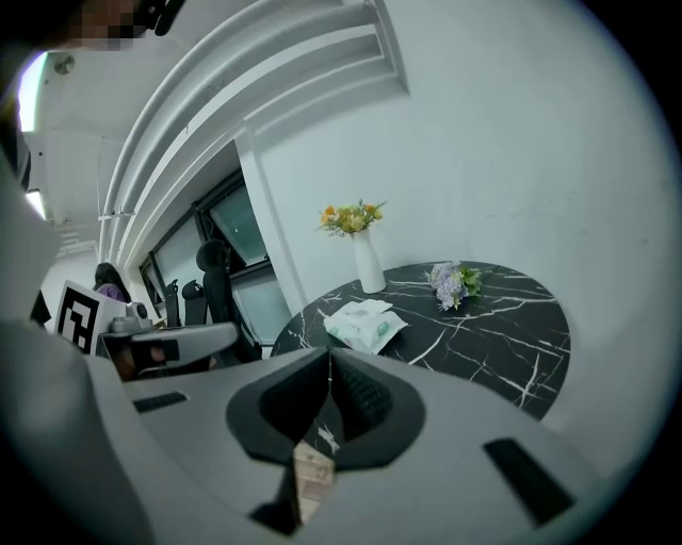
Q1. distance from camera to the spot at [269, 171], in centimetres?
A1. About 83.4 centimetres.

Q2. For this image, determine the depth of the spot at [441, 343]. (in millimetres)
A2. About 260 millimetres.

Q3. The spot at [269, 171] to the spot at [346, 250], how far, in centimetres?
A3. About 66.6 centimetres.

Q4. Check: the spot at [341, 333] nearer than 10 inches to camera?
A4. No.

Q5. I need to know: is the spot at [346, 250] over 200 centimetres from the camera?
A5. No.

